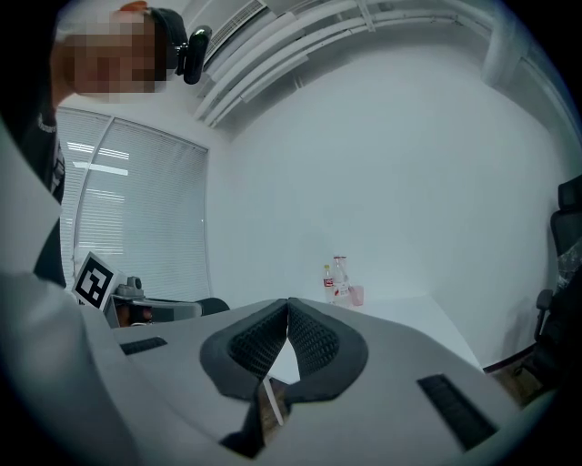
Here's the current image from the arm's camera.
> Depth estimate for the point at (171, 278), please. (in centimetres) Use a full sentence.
Relative to the camera, the point at (171, 278) sits at a depth of 90.2 centimetres.
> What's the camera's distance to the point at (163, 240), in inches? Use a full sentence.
The point at (163, 240) lies at roughly 35.7 inches from the camera.
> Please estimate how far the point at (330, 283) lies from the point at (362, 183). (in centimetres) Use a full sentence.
The segment joining the point at (330, 283) and the point at (362, 183) has a length of 61.9 centimetres.
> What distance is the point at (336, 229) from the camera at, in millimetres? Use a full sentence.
In camera coordinates, the point at (336, 229) has a depth of 797 millimetres.
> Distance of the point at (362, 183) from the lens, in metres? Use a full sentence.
The point at (362, 183) appears at a camera distance of 0.721 metres.
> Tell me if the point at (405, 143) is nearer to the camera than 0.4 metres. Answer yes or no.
No.
